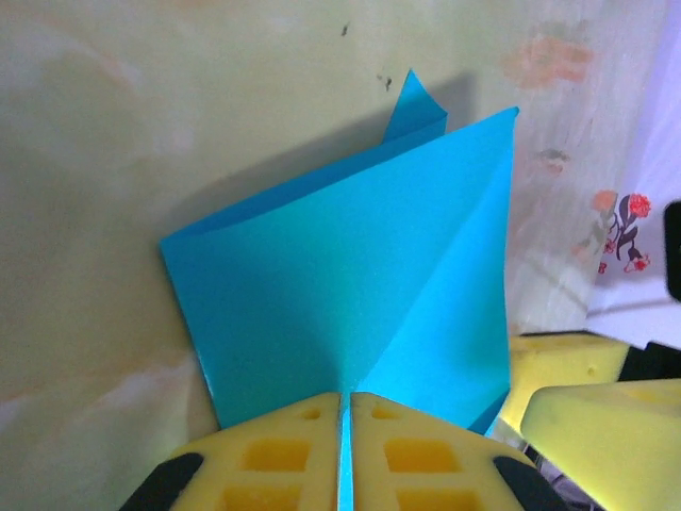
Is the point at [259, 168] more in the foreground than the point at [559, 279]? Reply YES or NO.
YES

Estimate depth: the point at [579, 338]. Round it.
17 cm, roughly.

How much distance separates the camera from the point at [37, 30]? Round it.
Somewhere near 4 cm.

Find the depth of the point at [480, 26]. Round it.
Around 11 cm.

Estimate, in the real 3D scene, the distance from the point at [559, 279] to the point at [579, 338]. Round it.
Best guess: 16 cm.

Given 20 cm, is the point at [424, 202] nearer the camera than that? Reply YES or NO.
YES

